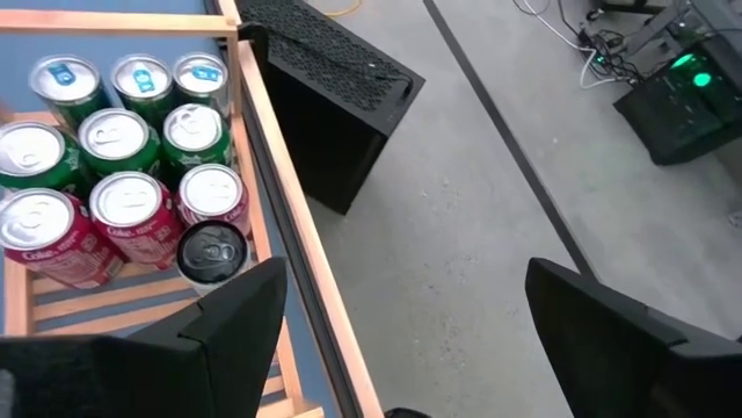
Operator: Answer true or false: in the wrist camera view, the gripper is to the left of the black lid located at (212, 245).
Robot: False.
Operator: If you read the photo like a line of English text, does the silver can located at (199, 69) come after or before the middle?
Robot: Before.
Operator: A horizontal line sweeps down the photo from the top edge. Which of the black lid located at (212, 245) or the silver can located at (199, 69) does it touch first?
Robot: The silver can.
